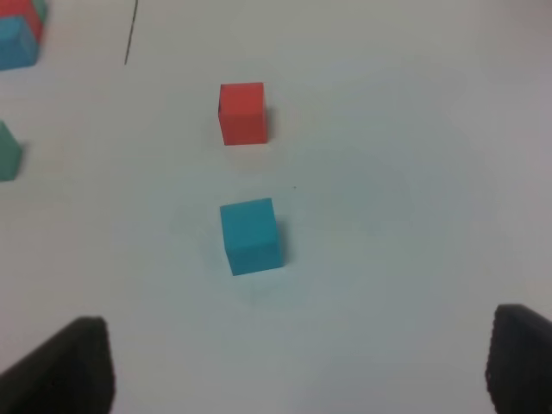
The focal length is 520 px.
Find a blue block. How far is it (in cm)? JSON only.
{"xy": [250, 228], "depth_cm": 37.8}
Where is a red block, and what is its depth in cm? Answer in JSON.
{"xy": [242, 112], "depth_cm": 45.6}
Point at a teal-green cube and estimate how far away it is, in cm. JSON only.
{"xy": [10, 150], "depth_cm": 48.1}
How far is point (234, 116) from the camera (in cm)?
45.7
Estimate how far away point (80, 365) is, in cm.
10.4
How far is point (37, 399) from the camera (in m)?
0.089
